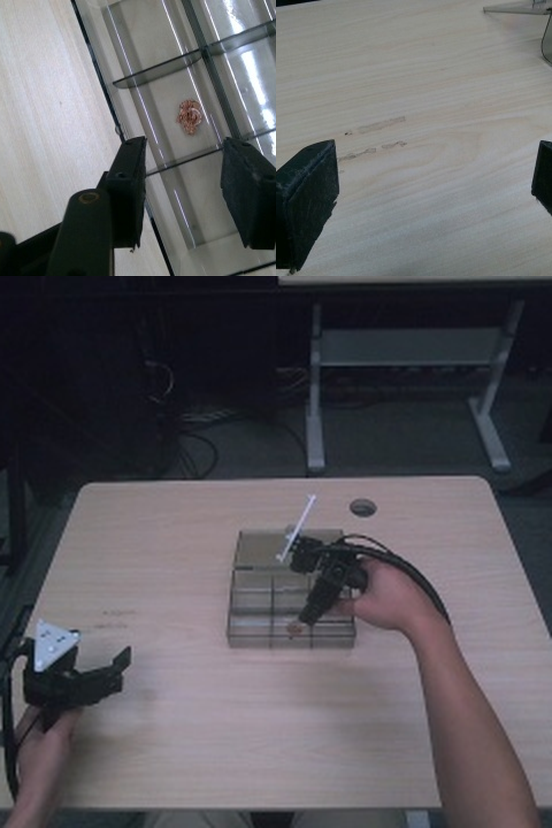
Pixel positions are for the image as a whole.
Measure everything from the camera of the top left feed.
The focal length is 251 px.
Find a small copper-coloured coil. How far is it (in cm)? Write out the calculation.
Pixel: (190, 116)
Opposite edges: (186, 134), (193, 100)
Apparent size = sqrt((193 - 186)^2 + (134 - 100)^2) = 35 px
Physical size ≈ 2.4 cm
Depth = focal length * physical size / apparent size = 251 * 2.4 / 35 = 17.2 cm
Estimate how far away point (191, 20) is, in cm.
17.1
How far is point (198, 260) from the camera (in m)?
0.17
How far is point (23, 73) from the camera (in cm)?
18.2
